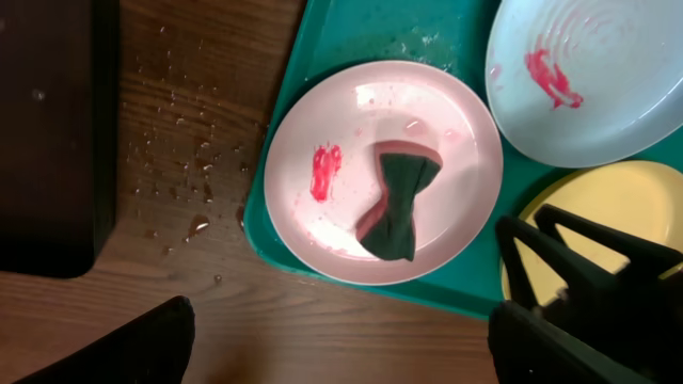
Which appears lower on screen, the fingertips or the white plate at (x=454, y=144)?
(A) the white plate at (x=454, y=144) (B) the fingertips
B
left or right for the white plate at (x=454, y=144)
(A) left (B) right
B
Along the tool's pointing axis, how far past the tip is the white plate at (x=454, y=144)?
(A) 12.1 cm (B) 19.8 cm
B
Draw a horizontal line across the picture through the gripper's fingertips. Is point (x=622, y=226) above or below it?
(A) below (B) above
B
